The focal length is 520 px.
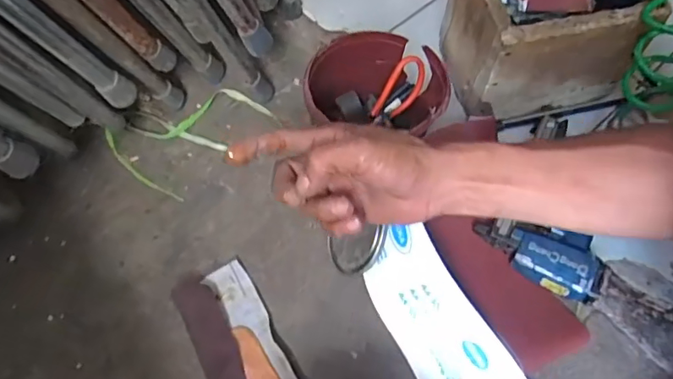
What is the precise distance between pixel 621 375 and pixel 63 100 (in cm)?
64.6

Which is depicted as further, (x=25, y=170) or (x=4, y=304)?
(x=4, y=304)

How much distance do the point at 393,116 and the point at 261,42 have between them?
0.180 metres

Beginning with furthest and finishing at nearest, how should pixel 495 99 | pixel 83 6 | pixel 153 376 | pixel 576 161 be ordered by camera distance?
pixel 495 99, pixel 153 376, pixel 83 6, pixel 576 161

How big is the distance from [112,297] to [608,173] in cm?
50.2

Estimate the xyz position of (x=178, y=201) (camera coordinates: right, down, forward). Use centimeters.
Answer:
(-18.8, 1.3, 62.5)

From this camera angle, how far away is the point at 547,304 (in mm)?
583

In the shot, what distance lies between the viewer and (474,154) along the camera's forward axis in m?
0.390

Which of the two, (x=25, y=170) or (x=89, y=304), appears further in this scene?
(x=89, y=304)

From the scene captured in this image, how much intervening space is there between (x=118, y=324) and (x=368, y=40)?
0.405m

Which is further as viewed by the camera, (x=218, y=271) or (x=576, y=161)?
(x=218, y=271)

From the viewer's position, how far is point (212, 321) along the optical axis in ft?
1.815

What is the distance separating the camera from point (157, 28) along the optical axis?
1.860 ft

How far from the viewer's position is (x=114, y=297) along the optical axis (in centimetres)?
57.7

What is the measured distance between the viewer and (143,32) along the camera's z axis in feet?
1.784

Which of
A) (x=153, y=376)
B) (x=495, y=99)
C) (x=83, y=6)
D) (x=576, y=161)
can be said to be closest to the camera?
(x=576, y=161)

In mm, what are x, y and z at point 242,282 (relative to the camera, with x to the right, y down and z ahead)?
(-104, 101, 584)

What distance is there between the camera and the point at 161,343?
0.561 meters

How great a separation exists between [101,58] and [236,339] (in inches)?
12.60

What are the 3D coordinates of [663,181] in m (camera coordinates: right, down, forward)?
(0.237, -0.006, 0.371)

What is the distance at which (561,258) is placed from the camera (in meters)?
0.557

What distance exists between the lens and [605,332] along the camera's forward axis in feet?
1.906

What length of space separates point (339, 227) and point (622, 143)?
0.726 ft
